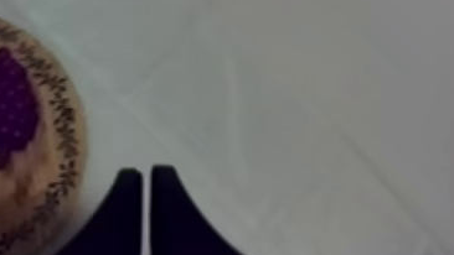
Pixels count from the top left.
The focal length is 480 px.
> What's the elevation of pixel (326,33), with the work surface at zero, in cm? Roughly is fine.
9 cm.
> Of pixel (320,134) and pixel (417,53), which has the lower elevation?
Pixel (320,134).
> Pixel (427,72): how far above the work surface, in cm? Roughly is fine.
15 cm.
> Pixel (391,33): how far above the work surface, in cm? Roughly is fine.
15 cm.
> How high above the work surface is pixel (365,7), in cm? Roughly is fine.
15 cm.
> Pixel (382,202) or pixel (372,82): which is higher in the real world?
Pixel (372,82).
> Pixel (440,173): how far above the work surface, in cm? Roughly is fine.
8 cm.
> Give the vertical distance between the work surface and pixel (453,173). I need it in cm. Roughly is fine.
9 cm.
